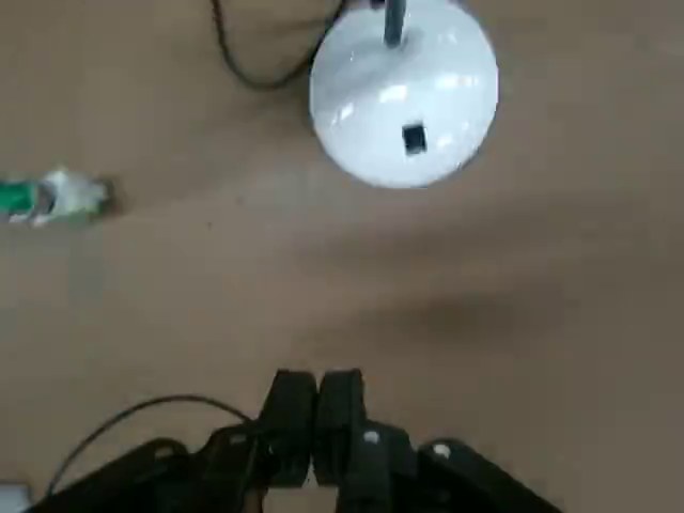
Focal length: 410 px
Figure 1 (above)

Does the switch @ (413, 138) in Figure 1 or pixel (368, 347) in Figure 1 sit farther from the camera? Pixel (368, 347) in Figure 1
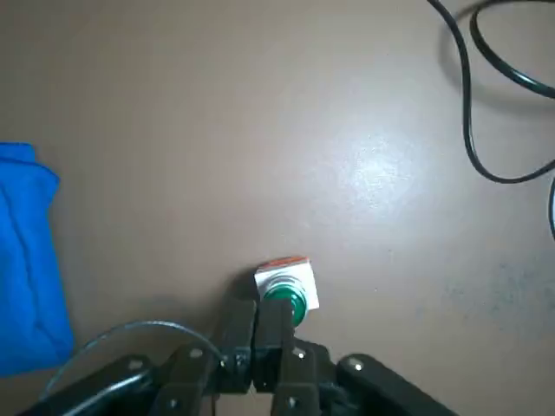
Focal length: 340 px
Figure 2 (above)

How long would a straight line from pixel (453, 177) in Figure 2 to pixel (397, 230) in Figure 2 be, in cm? Approx. 5.8 cm
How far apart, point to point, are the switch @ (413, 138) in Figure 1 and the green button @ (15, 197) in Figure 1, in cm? Approx. 27.3 cm
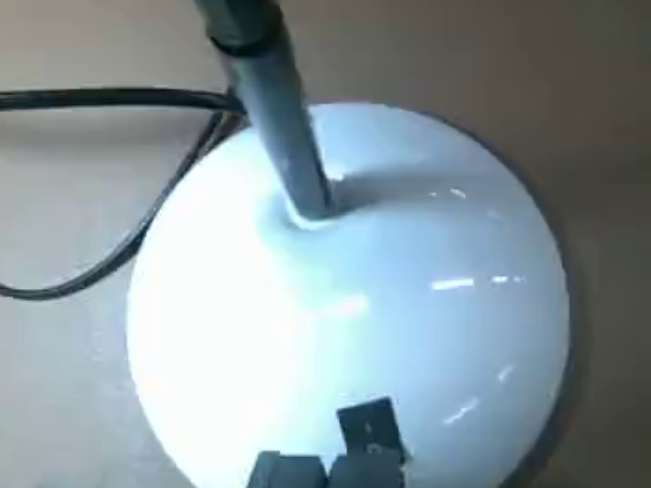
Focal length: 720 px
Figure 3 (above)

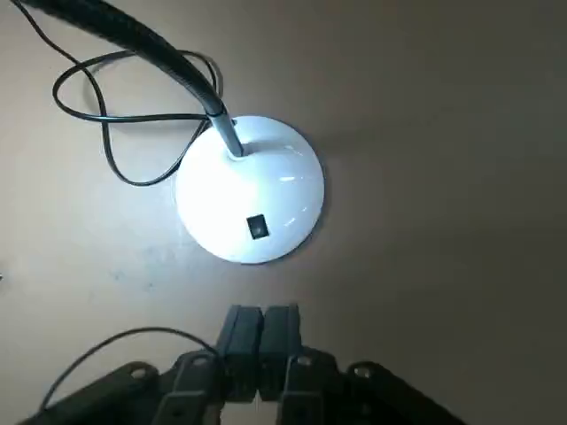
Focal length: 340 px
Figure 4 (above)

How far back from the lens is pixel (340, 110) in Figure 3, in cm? Approx. 23.7 cm
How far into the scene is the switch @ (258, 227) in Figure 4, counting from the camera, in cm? Approx. 30.7 cm
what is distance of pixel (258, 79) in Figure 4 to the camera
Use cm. Approx. 33.5 cm
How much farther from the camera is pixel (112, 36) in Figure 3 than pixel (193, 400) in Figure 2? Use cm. 18.2 cm
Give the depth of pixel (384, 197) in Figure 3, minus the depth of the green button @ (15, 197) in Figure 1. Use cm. -5.1 cm
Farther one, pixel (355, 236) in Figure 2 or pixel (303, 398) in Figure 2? Pixel (355, 236) in Figure 2
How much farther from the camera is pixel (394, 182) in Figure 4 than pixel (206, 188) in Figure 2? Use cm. 7.0 cm
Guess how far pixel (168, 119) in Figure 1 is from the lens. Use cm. Approx. 33.2 cm
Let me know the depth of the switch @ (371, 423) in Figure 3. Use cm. Approx. 19.6 cm
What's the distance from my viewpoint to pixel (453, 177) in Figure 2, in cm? Approx. 25.1 cm
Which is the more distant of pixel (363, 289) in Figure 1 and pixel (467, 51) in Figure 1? Pixel (363, 289) in Figure 1
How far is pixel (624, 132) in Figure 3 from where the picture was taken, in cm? Approx. 23.6 cm
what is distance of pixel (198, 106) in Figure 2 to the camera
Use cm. Approx. 25.6 cm
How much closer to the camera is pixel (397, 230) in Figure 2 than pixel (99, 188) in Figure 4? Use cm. 7.7 cm
